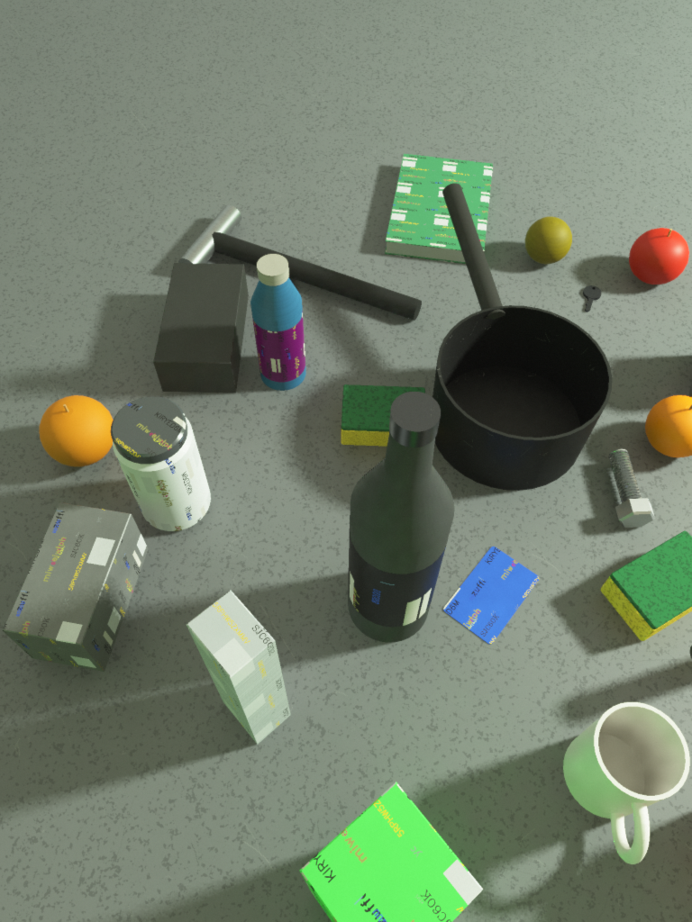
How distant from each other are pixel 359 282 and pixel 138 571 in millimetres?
424

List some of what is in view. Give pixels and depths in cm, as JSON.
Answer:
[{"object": "card", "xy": [491, 594], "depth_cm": 70.8}, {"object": "pot", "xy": [514, 382], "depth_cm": 84.3}]

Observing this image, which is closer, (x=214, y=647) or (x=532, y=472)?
(x=214, y=647)

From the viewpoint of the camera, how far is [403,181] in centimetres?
100.5

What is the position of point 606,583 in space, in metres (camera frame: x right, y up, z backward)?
(0.241, -0.113, -0.694)

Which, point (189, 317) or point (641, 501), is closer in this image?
point (641, 501)

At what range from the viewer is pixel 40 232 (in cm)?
97.7

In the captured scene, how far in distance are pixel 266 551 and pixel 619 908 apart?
1.356 feet

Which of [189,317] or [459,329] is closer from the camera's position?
[459,329]

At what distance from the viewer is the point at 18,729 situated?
2.098ft

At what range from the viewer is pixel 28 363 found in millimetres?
858

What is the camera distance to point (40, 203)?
3.308 feet

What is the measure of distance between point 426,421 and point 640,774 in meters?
0.384

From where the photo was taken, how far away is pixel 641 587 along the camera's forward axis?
67.4 cm

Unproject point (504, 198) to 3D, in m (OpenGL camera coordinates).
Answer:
(0.214, 0.356, -1.020)

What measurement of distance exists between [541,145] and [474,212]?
210mm

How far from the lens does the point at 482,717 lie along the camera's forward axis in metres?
0.648

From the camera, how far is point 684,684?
664 mm
